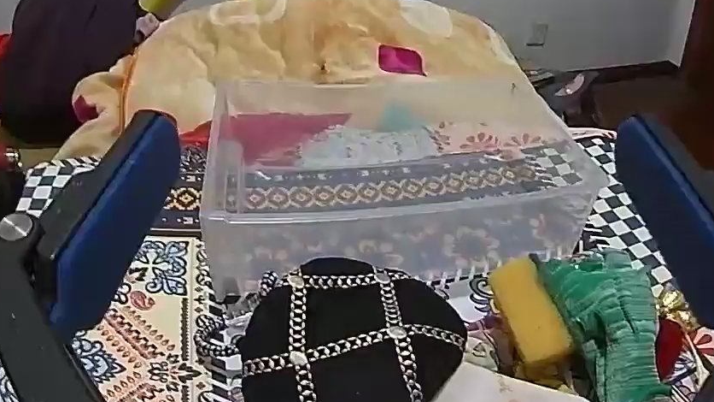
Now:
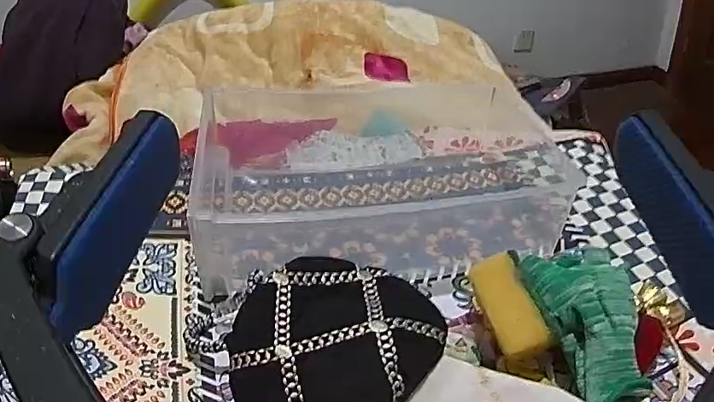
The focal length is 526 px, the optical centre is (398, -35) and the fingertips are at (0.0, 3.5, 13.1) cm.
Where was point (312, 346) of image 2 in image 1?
[329, 353]
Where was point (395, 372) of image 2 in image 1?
[413, 380]
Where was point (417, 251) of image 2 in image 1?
[434, 252]
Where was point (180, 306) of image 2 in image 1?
[191, 307]
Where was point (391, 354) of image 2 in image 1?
[410, 362]
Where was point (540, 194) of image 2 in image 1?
[559, 194]
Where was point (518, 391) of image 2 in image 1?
[539, 399]
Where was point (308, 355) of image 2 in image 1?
[324, 362]
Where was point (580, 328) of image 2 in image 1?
[601, 334]
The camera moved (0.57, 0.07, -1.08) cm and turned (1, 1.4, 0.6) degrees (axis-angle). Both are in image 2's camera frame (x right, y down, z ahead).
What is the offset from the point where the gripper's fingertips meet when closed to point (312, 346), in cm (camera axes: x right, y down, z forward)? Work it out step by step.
Match in image 1: (329, 353)
Lens distortion: large, but it mostly cancels out here
With the camera's turn undone = (329, 353) rotated by (-1, -1.4, -0.6) degrees = (319, 370)
Disparity in y = 370 - 346 = 24 px
Pixels from centre = 370 - (-35) = 405 px
Depth = (focal length · move down - pixels from centre · move ahead) / disparity = (526 · 0.07 - 405 · (-1.08)) / 24 = (36.82 - (-437.4)) / 24 = 474.22 / 24 = 19.8 cm
Right of the camera ≈ -4.1 cm
Down from the camera ≈ 17.9 cm
Offset = (right, down, depth) - fingertips = (-4.1, 17.9, 19.8) - (0.0, 3.5, 13.1) = (-4.1, 14.4, 6.7) cm
Between the fingers? no
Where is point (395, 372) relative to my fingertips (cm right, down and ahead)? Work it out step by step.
Match in image 1: (413, 380)
Lens distortion: too large to triangulate
Depth by eye ≈ 18.9 cm
Right of the camera ≈ -0.2 cm
Down from the camera ≈ 18.7 cm
Offset = (right, down, depth) - fingertips = (-0.2, 18.7, 18.9) - (0.0, 3.5, 13.1) = (-0.2, 15.2, 5.8) cm
Between the fingers? no
